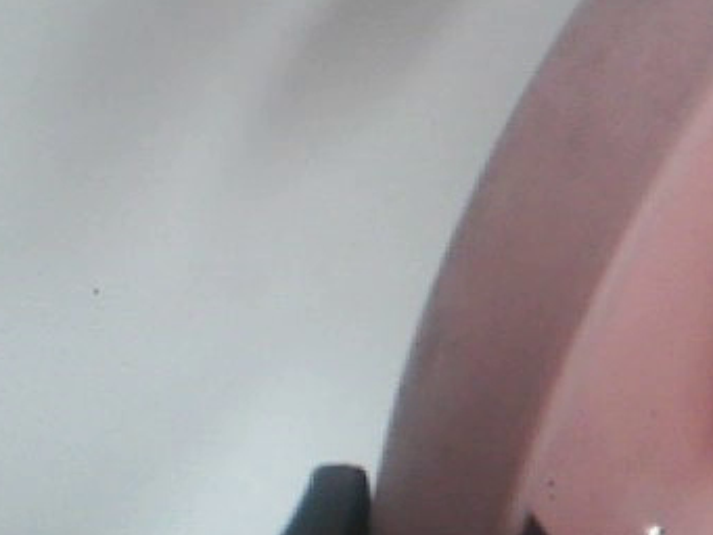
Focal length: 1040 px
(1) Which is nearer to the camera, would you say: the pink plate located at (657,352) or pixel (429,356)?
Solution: Pixel (429,356)
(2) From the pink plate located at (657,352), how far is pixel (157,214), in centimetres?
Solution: Around 13.0 cm
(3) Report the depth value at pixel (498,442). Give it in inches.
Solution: Around 3.1 in
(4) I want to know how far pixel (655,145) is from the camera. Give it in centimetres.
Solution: Around 7.4 cm
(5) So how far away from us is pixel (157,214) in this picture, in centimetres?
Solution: Around 23.5 cm
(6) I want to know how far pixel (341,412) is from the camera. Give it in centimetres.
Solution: Around 28.0 cm
